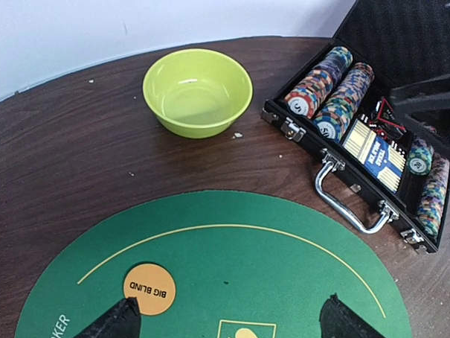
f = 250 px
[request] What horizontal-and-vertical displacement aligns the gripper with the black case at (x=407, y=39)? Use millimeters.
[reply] 268 right, 177 up
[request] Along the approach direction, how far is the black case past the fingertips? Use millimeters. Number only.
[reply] 279
